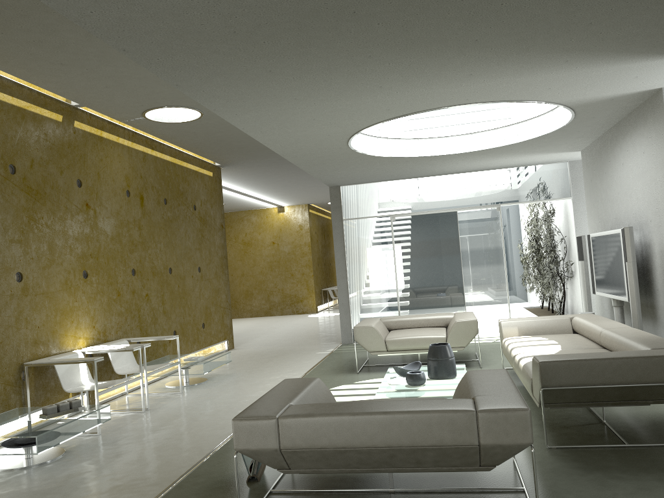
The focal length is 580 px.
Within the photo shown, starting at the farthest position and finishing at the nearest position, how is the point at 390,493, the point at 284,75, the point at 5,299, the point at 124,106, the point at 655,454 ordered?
the point at 124,106, the point at 5,299, the point at 284,75, the point at 655,454, the point at 390,493

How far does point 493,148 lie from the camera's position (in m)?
7.59

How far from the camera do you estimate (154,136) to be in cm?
809

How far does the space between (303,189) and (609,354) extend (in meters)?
10.9

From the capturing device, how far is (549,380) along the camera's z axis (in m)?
3.79

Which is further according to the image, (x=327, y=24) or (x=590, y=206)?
(x=590, y=206)

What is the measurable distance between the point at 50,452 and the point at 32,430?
0.54 metres

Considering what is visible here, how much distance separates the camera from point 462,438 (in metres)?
2.72

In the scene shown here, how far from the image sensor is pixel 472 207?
9.37 metres

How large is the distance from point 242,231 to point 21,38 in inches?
519

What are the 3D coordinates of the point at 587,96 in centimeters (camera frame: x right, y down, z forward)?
(239, -142, 537)

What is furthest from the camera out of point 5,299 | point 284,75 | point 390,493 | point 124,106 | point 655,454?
point 124,106

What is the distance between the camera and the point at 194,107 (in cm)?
674

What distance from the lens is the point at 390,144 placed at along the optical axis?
24.6 ft

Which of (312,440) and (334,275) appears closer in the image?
(312,440)

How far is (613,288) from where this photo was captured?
21.4ft

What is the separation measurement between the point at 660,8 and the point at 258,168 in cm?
814

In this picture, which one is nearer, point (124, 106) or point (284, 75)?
point (284, 75)

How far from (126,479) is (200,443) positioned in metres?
0.79

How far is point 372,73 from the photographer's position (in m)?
4.23

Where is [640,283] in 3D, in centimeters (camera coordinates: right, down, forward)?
(338, 38, 630)

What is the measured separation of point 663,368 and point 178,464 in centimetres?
331

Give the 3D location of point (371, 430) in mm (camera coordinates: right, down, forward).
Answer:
(191, 883, 2803)
